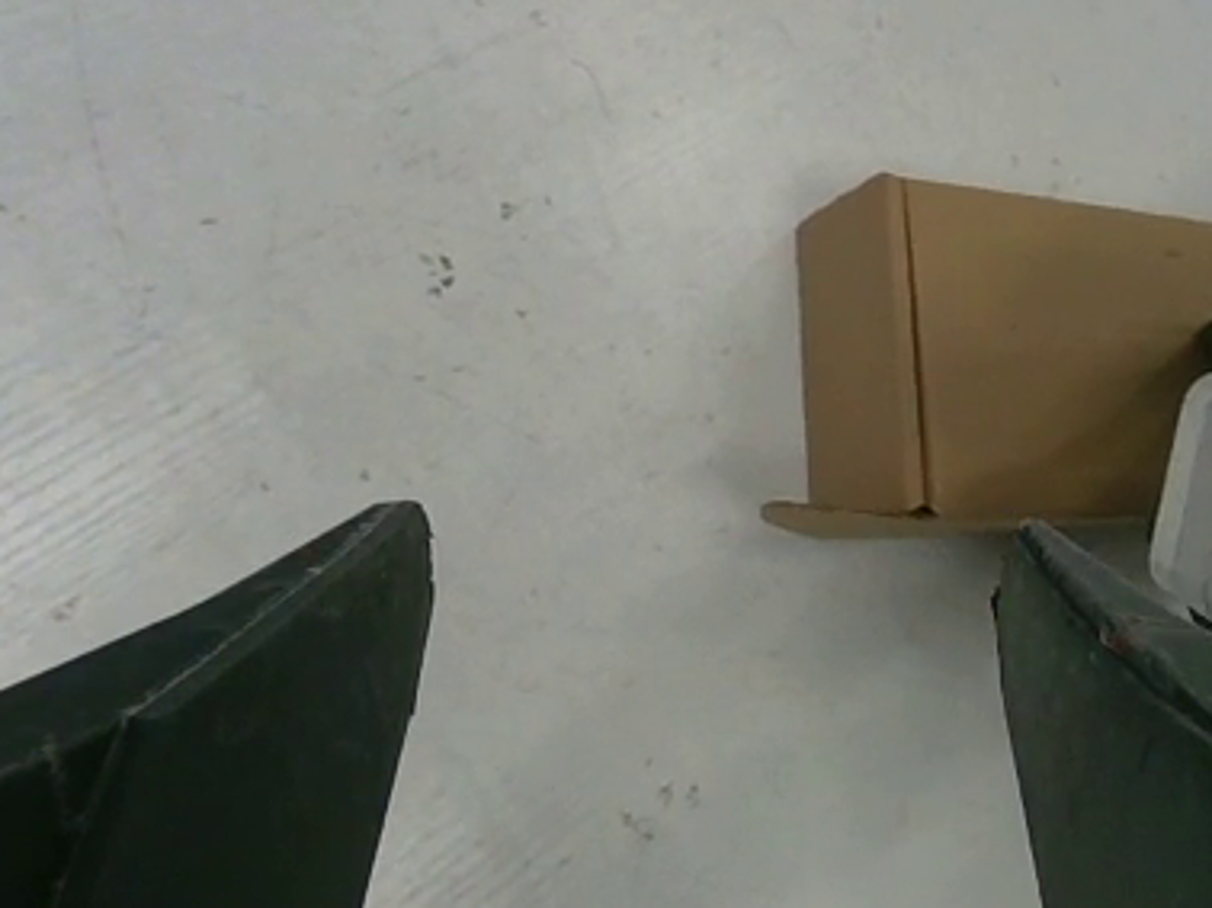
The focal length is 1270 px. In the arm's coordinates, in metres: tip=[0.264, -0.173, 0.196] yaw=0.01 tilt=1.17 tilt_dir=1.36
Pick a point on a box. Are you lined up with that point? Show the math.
Box: at (1001, 367)
Going straight down, the gripper lands at: (407, 620)
Error right in the image ≈ 0.142 m
Error up in the image ≈ 0.069 m
Image right, in the arm's axes = (cos(yaw), sin(yaw)) = (cos(0.01), sin(0.01)) = (1.000, 0.010)
Image up, in the arm's axes = (-sin(yaw), cos(yaw)) = (-0.010, 1.000)
Move = error right × image right + error up × image up = 0.142 × (1.000, 0.010) + 0.069 × (-0.010, 1.000) = (0.141, 0.070) m
Target = tip + move = (0.264, -0.173) + (0.141, 0.070) = (0.405, -0.103) m
Length of the move = √(0.141² + 0.070²) = 0.157 m
Lined up (within 0.02 m)? 0.157 ≥ 0.02, so no
